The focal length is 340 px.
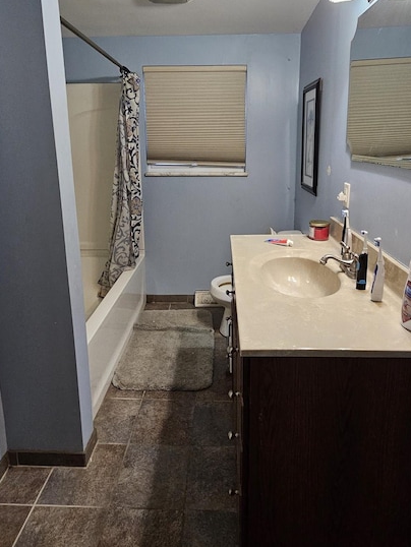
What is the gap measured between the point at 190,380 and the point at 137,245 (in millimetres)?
1097

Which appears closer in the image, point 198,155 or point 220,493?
point 220,493

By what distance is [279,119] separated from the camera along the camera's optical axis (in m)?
2.60

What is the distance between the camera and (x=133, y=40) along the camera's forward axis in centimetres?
241

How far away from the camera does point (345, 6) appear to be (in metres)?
1.41

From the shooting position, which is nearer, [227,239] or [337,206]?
[337,206]

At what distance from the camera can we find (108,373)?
2166 mm

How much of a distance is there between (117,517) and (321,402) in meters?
1.02

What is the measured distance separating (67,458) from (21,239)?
102cm

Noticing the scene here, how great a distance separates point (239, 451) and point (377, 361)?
55 cm

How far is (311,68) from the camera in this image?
210cm

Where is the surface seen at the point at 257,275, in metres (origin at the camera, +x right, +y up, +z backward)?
(0.22, 0.01, -1.41)

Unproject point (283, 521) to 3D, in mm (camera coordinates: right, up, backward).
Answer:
(219, -670, -1101)

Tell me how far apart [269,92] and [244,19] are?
1.92 feet

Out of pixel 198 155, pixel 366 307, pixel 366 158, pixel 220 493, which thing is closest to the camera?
pixel 366 307

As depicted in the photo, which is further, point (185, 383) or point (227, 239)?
point (227, 239)

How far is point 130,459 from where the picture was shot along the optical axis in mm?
1737

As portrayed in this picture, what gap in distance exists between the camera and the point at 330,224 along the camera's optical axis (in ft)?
6.08

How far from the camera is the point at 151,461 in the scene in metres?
1.73

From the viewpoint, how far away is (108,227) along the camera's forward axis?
2.96 metres

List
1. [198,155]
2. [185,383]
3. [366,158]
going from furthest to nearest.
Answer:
[198,155]
[185,383]
[366,158]

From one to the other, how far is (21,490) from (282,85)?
2.94m

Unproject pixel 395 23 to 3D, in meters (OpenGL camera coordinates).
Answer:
(0.64, 0.84, -1.00)
